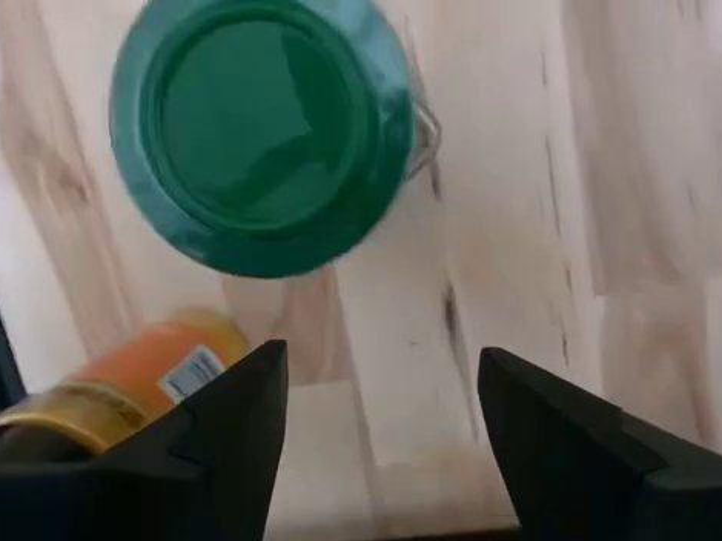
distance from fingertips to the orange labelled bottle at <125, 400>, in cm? 7.0 centimetres
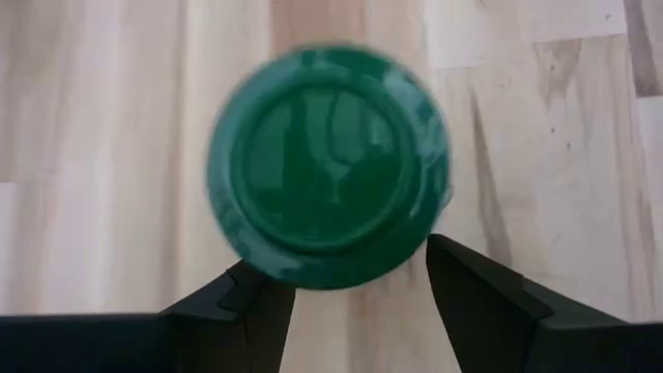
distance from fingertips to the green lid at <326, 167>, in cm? 5.4 centimetres
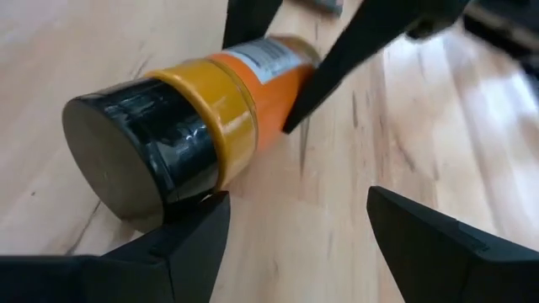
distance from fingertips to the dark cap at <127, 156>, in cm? 6.4 centimetres
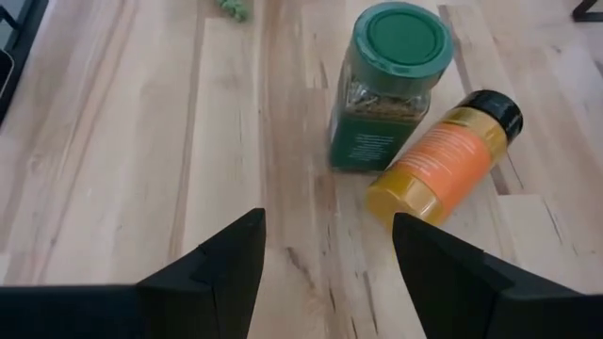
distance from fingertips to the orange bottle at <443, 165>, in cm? 10.1 centimetres
